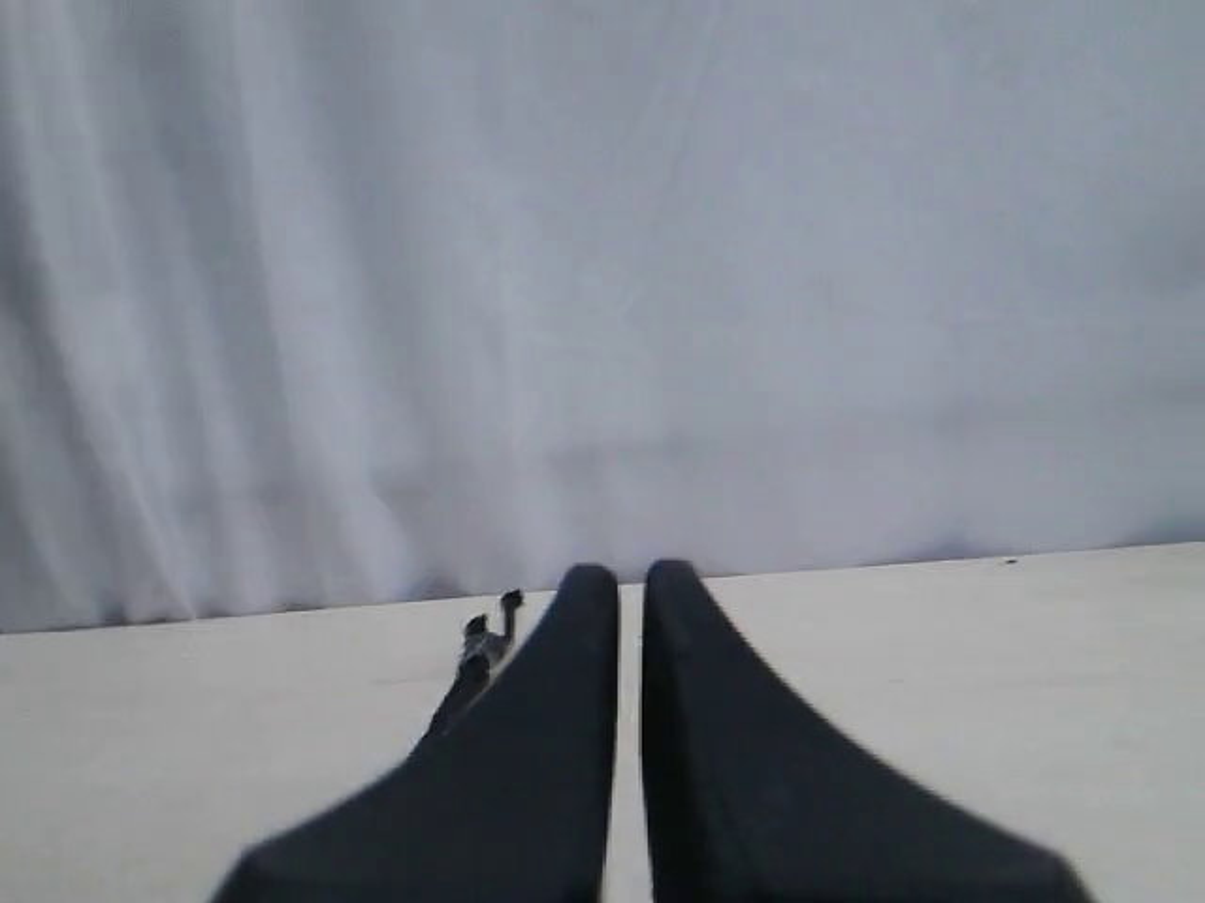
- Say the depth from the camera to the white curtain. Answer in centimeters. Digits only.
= 72.9
